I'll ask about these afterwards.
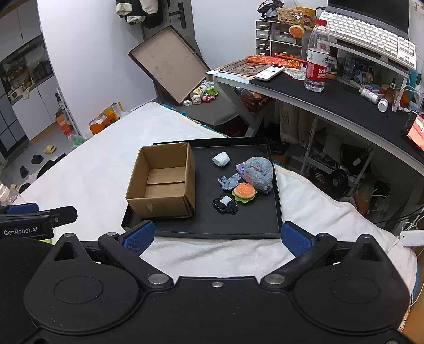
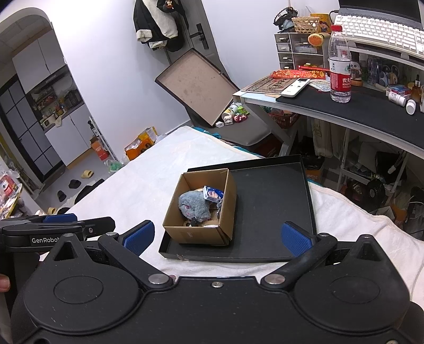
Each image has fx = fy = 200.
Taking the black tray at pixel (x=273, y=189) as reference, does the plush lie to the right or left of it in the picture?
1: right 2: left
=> 2
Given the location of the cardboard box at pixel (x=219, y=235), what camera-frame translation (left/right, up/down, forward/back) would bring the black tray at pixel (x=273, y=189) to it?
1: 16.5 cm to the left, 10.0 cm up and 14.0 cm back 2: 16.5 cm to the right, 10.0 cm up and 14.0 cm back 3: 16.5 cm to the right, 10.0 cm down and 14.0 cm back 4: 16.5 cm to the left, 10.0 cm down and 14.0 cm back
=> 4
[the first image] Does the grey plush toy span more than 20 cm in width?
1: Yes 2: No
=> 2
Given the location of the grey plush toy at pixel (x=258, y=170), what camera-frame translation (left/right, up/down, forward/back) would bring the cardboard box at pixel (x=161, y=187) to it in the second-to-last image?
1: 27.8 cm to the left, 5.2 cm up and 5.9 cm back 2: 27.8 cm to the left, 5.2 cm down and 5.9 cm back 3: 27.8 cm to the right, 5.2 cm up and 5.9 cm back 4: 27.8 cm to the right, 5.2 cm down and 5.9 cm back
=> 3
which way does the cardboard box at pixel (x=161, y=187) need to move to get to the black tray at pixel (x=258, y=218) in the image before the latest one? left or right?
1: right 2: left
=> 1
